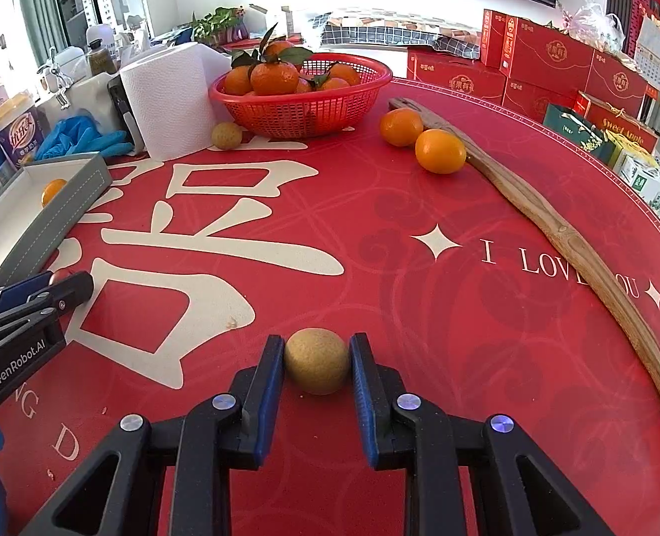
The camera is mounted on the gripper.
foreground pick, the spot at pixel (167,322) vs the tan round fruit at (317,360): the tan round fruit at (317,360)
direct distance the spot at pixel (203,187)–the wooden stick at (564,232): 26.1 centimetres
distance camera to the spot at pixel (97,378): 11.9 centimetres
distance to the spot at pixel (246,136) minus distance to the wooden stick at (564,232): 10.2 centimetres
